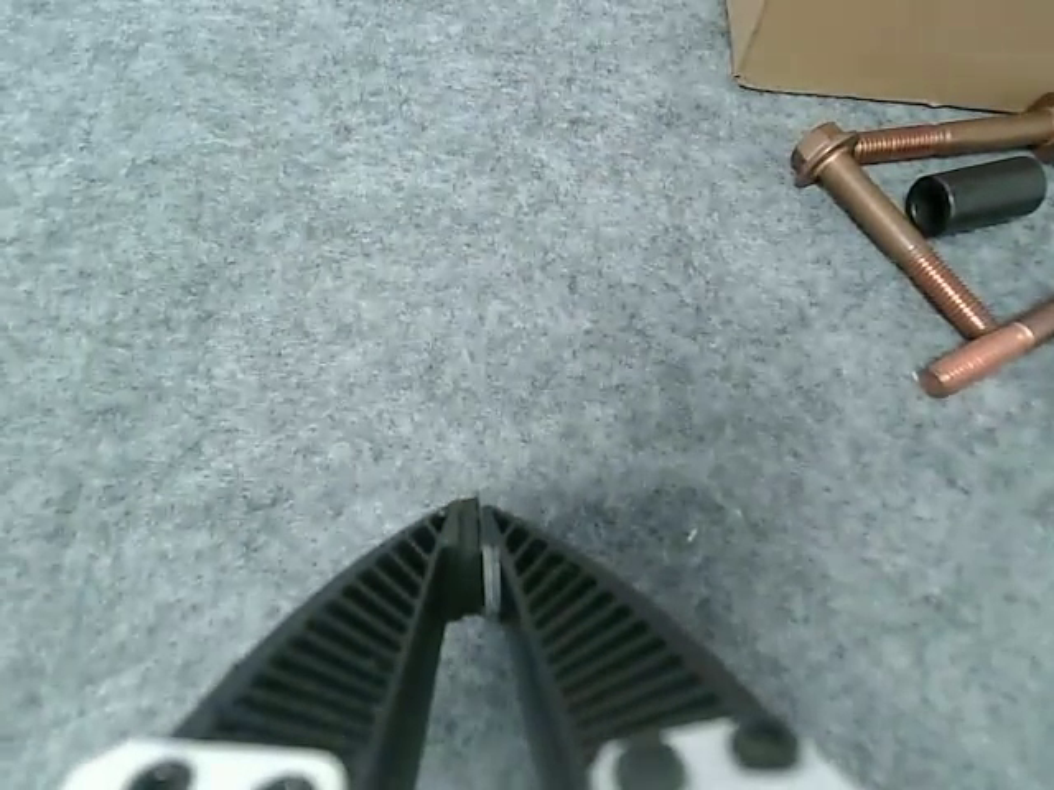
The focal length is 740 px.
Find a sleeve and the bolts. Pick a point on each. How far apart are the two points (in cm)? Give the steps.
Sleeve: at (975, 193), depth ~ 21.0 cm
Bolts: at (898, 231), depth ~ 21.1 cm
Gap in the image plane ~ 2.4 cm
Depth gap = 21.1 - 21.0 = 0.1 cm
Total distance = sqrt(gap in the image plane**2 + depth gap**2) = sqrt(2.4**2 + 0.1**2) = 2.4 cm
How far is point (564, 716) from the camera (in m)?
0.08
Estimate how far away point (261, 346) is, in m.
0.19
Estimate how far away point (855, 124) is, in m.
0.24
